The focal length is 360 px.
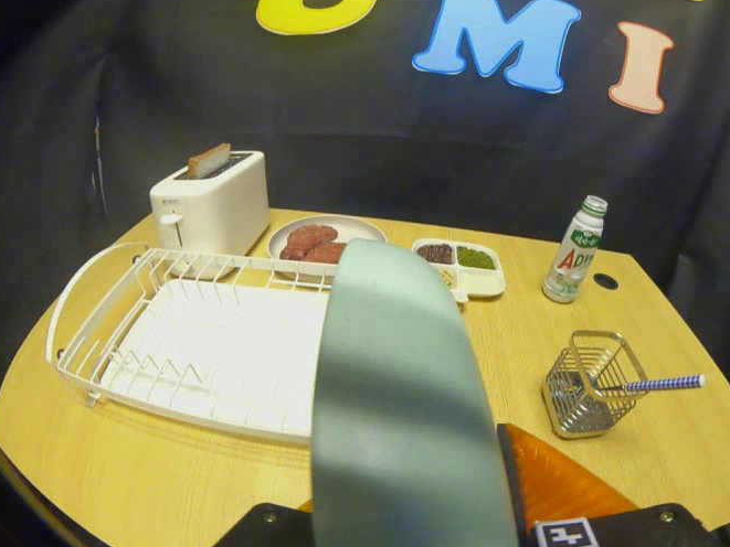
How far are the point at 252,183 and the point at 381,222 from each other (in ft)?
0.959

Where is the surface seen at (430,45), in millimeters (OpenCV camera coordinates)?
(91, -554, 616)

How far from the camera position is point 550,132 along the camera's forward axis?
27.18 inches

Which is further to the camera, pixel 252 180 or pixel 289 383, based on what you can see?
pixel 252 180

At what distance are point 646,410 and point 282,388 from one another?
1.403ft

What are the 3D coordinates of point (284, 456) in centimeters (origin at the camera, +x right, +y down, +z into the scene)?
(-8.9, 19.0, 29.6)

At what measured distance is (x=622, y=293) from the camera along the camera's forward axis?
1.791 feet

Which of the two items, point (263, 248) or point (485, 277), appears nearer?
point (485, 277)

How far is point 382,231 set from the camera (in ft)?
2.333

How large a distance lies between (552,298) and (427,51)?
630 millimetres

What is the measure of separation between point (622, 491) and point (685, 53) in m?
1.094

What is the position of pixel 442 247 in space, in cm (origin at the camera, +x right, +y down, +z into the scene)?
(13.4, -5.3, 62.4)

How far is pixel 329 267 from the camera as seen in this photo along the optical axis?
17.72 inches

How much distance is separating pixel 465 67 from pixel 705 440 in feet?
2.847

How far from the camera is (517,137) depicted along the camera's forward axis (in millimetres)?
710

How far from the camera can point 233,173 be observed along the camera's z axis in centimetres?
51.3

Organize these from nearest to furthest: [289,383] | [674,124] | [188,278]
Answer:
[289,383]
[188,278]
[674,124]

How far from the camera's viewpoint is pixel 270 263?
45.4cm

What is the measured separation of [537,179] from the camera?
0.759m

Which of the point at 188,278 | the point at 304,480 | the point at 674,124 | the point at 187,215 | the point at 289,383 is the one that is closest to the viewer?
the point at 304,480

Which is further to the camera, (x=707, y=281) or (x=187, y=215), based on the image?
(x=707, y=281)

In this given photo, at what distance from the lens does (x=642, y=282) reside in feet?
1.907

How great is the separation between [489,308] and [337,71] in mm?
638
